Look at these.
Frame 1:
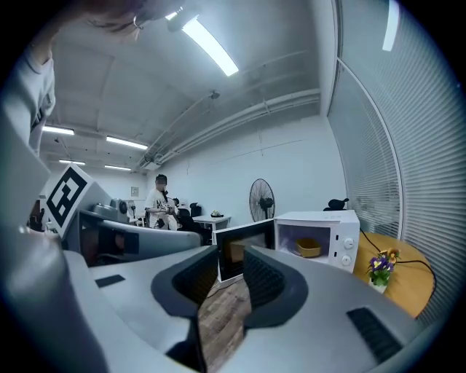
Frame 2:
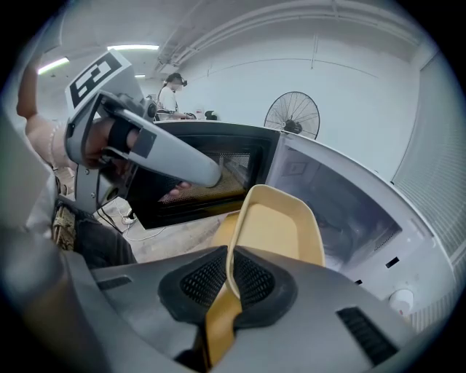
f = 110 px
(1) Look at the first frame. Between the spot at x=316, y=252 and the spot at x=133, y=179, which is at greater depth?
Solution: The spot at x=133, y=179.
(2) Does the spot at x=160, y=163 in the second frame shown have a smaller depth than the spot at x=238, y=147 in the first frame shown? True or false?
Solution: True.
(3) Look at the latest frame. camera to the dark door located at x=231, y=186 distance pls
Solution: ~1.0 ft.
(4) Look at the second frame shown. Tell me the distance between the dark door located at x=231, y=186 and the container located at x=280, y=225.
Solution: ~0.6 ft.
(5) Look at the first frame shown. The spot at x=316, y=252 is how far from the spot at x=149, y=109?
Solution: ~12.1 ft.
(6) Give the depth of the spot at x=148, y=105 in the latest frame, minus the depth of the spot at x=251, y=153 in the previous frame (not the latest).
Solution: -7.2 ft.
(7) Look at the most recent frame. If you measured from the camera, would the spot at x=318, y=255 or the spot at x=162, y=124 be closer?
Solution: The spot at x=318, y=255.
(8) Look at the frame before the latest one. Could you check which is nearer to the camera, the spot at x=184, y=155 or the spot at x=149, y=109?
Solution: The spot at x=149, y=109.
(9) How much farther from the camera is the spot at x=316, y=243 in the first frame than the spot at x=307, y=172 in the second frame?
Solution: 0.4 ft.
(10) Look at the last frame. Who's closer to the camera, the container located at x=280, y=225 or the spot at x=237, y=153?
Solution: The container located at x=280, y=225.
